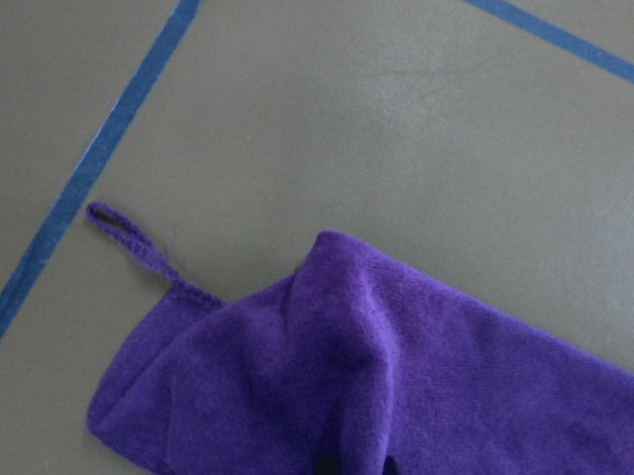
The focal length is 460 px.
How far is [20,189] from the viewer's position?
187mm

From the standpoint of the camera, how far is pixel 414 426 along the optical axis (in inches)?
7.03

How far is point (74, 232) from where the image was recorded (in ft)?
0.613

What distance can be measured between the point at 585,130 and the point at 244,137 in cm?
16.5

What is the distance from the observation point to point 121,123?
198 mm

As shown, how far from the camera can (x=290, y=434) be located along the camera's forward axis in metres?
0.167

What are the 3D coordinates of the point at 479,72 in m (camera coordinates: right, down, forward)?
(0.079, -0.080, 0.223)

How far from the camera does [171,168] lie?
7.74 inches

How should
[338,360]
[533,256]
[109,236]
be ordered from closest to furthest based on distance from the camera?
[338,360] < [109,236] < [533,256]

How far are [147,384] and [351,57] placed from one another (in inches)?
6.59

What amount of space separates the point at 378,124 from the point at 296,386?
0.121 metres

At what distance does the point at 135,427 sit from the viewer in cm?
17.1

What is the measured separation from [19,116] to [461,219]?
19.6 cm

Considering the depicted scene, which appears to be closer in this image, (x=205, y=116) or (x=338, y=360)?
(x=338, y=360)

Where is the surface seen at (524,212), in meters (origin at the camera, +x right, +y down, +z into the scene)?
(0.095, -0.011, 0.212)

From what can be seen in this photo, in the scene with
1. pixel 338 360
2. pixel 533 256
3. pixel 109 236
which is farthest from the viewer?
pixel 533 256

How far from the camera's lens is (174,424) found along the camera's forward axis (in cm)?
16.8

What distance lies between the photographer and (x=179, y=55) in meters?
0.206

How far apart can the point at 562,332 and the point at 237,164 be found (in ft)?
0.531

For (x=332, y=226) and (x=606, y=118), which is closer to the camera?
(x=332, y=226)

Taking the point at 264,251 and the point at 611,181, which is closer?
the point at 264,251

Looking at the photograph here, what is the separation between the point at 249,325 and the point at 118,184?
82mm

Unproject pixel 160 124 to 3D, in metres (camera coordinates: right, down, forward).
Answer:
(-0.068, -0.049, 0.199)
